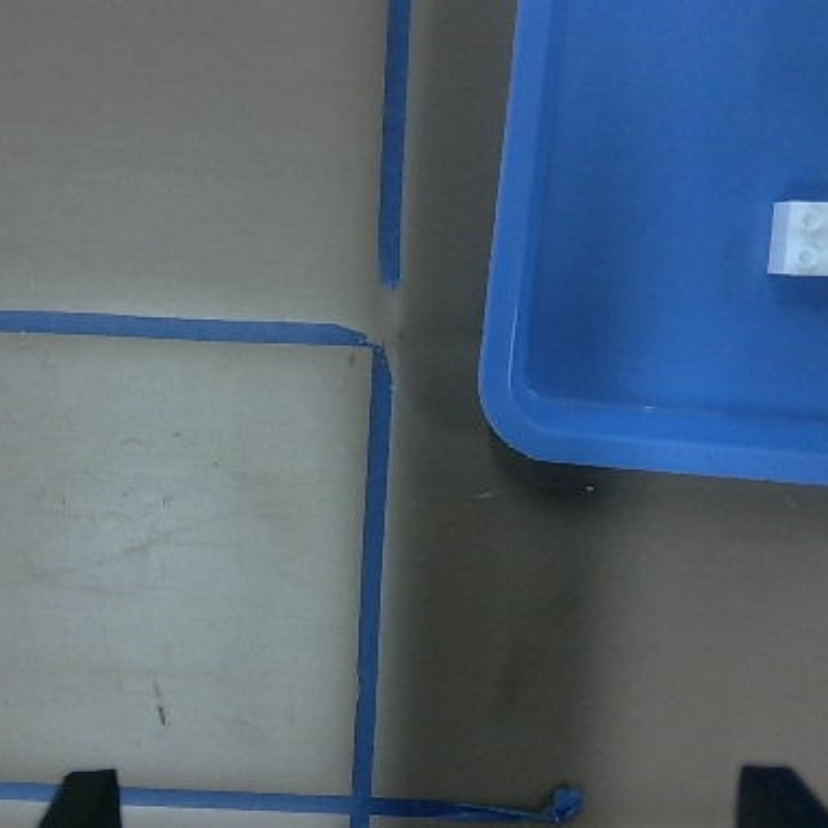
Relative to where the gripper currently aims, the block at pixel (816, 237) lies 19 centimeters to the right and 11 centimeters up.
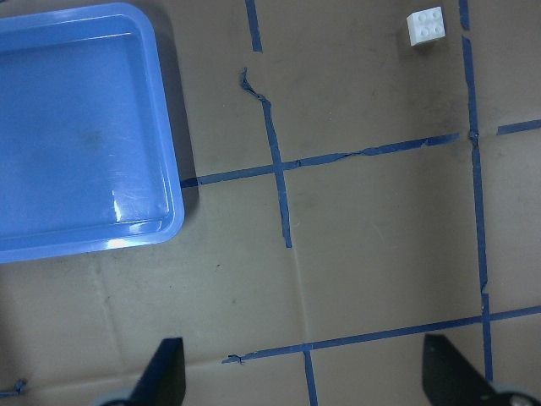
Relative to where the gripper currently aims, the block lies 15 centimeters to the right and 23 centimeters up.
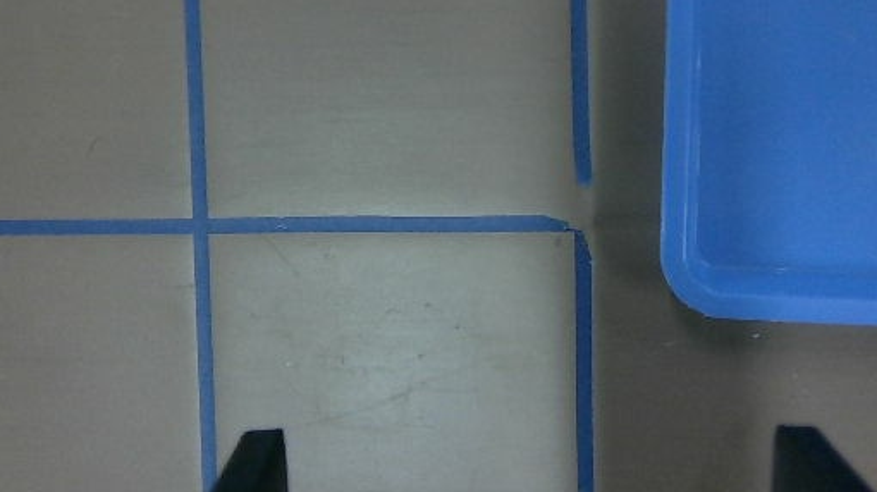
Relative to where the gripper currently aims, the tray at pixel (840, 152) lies 20 centimeters to the right and 2 centimeters up.
